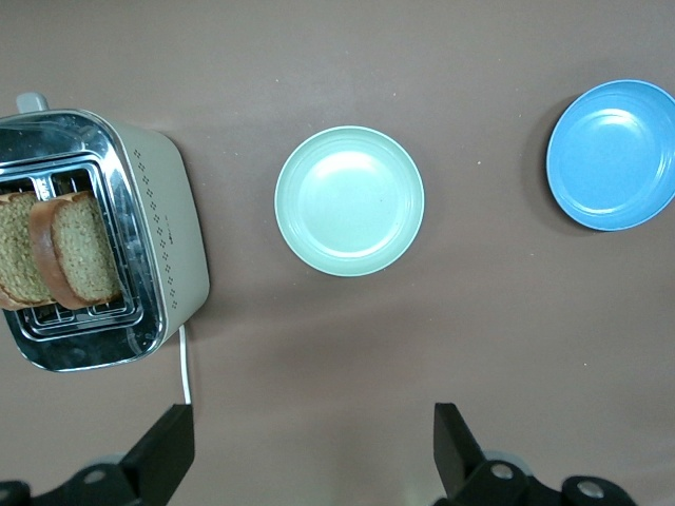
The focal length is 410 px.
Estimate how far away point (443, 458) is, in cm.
13.6
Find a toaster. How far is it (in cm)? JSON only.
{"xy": [57, 153], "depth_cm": 36.5}
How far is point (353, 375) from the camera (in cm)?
61.1
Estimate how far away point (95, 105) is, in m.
0.53
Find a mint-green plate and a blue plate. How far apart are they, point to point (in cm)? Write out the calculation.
Mint-green plate: pixel (350, 190), depth ≈ 55.7 cm
Blue plate: pixel (613, 139), depth ≈ 55.3 cm
Gap in the image plane ≈ 36.5 cm
Depth gap = 55.7 − 55.3 = 0.4 cm
Total distance = √(gap in the image plane² + depth gap²) = √(36.5² + 0.4²) = 36.5 cm
